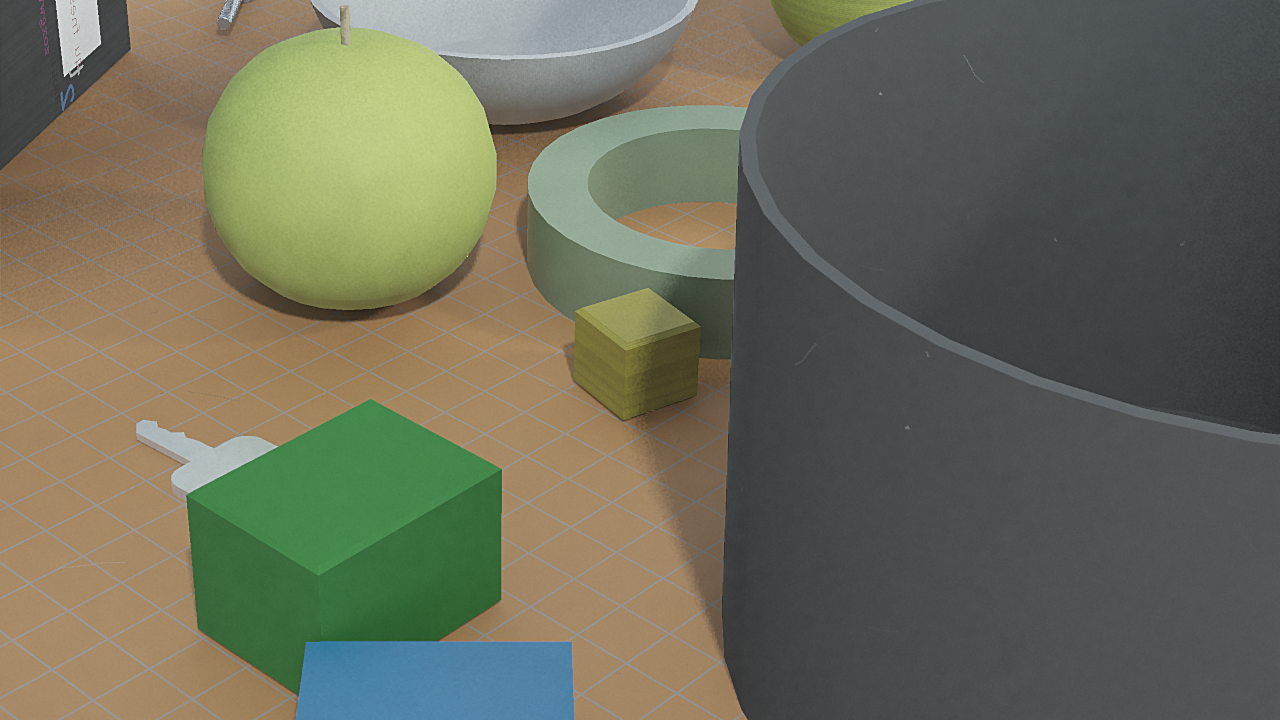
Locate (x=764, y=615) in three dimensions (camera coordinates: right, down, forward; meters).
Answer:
(0.024, 0.050, 0.419)

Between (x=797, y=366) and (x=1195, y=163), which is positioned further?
(x=1195, y=163)

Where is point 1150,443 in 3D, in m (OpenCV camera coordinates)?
(0.079, 0.013, 0.330)

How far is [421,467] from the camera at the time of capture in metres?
0.45

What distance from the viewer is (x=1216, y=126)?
505mm

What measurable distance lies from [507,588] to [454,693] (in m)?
0.07

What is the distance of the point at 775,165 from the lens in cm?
44.4

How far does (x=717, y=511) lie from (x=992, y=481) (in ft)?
0.53

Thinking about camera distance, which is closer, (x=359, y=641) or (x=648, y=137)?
(x=359, y=641)

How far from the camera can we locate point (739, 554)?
43.1 cm

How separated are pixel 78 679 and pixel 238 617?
0.116 feet

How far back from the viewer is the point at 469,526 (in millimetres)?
450

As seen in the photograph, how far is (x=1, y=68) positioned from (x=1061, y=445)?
404mm

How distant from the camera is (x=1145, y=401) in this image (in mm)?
543

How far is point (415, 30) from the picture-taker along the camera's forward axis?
2.383ft

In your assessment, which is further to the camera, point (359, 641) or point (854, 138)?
point (854, 138)

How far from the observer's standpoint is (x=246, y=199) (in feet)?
1.78
